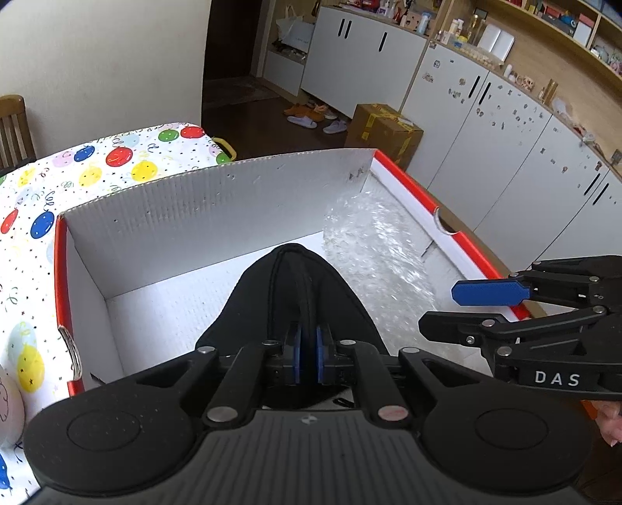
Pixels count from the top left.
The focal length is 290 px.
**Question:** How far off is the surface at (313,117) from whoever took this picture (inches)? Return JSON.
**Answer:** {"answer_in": 83.5}

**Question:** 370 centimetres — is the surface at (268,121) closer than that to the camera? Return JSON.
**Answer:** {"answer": true}

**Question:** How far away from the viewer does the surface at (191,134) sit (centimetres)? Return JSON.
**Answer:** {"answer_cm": 40.6}

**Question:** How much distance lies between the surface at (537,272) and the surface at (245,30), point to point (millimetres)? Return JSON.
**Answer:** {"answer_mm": 3053}

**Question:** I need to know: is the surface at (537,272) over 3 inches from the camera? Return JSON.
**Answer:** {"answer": true}

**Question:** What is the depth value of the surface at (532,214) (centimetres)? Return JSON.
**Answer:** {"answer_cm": 120.8}

